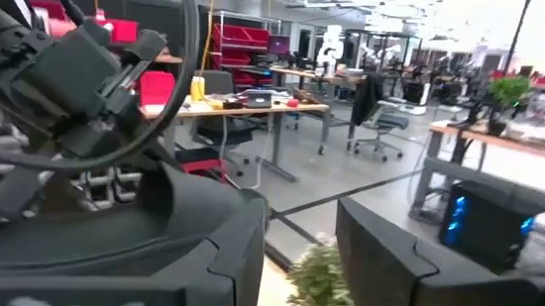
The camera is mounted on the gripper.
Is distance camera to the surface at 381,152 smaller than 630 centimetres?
Yes.
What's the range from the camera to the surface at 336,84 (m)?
Around 4.042 metres.
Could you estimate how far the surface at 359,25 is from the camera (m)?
Around 5.196 metres.
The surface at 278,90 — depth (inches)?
Around 130.3 inches.
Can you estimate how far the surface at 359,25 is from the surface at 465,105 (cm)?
Around 296.8 centimetres.
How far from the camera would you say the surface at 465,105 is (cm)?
Around 274.5 centimetres.
